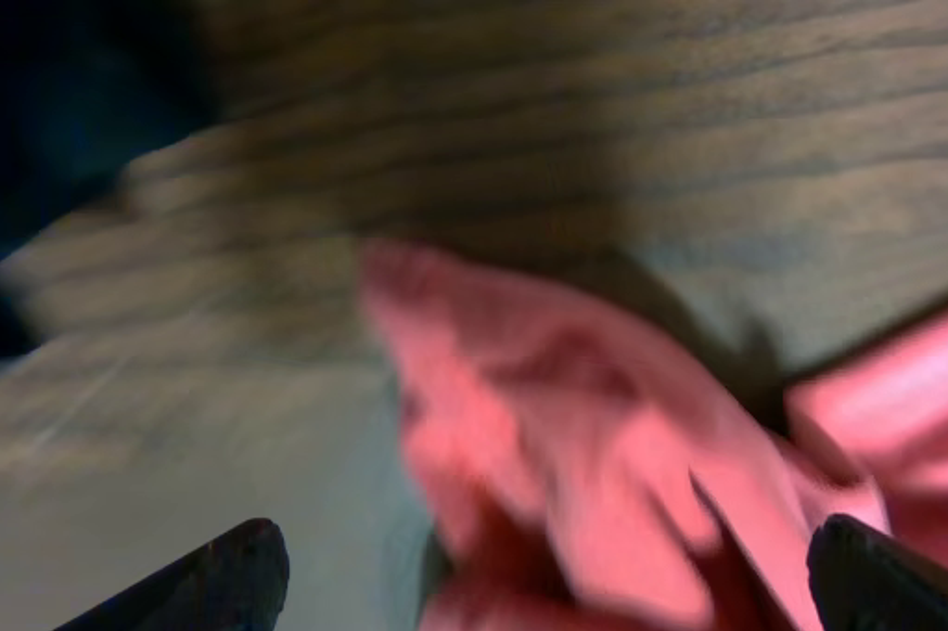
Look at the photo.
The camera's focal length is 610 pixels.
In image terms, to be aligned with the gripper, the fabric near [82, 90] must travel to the right.
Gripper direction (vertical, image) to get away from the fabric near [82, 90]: down.
